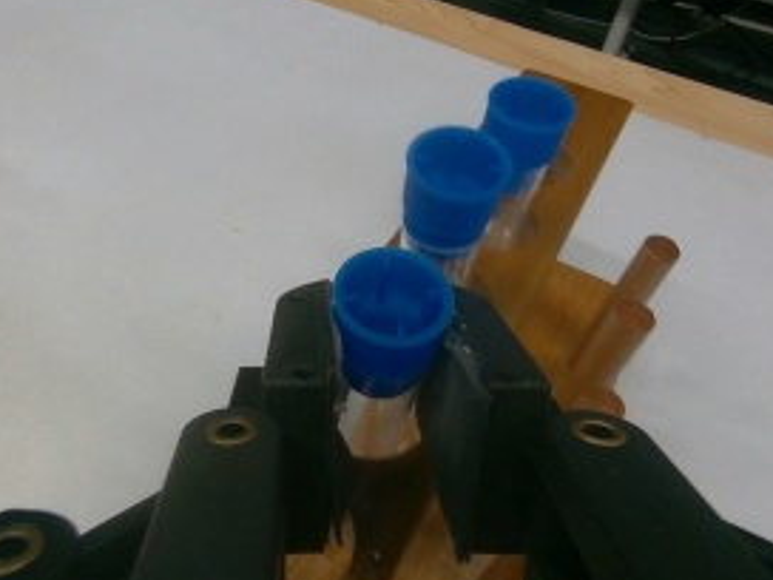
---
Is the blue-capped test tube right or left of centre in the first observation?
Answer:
right
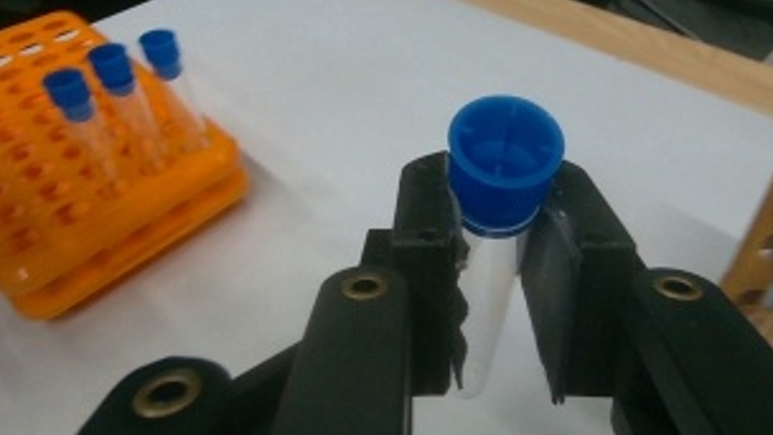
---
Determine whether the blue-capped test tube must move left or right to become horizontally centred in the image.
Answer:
right
